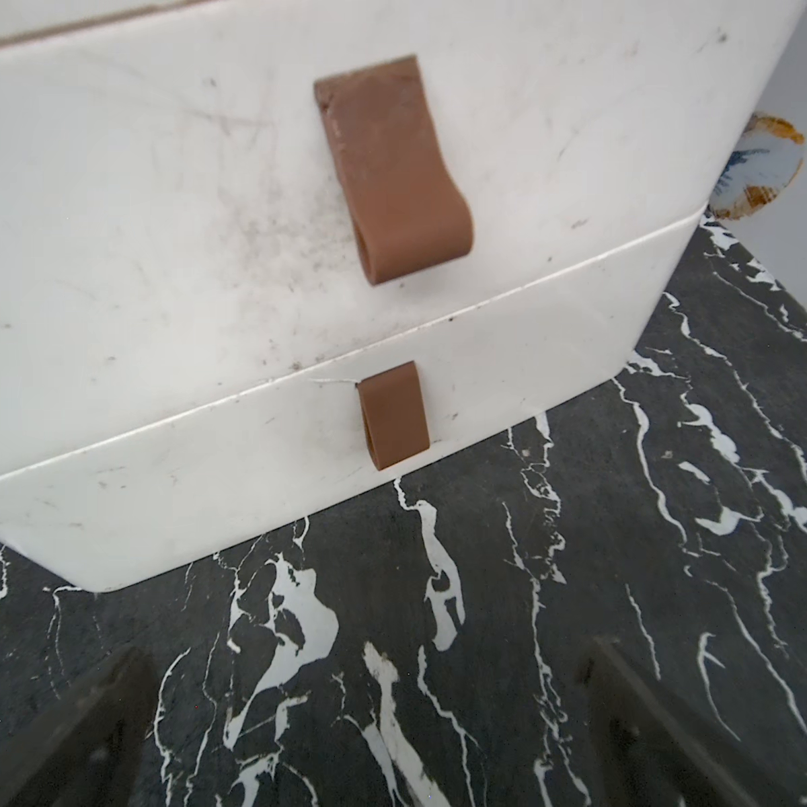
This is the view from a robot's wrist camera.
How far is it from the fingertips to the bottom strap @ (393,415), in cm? 7.5
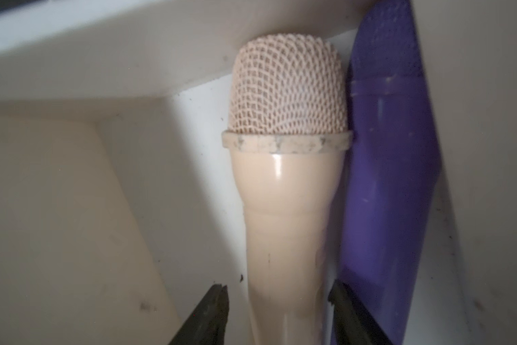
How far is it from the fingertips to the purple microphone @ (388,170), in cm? 6.1
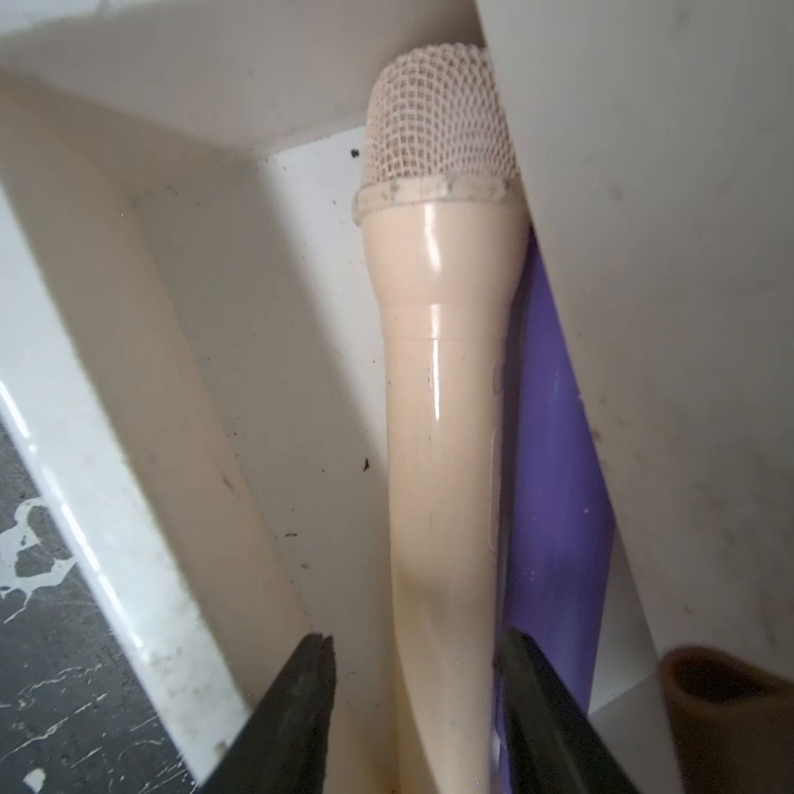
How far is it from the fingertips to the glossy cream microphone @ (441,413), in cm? 5.0
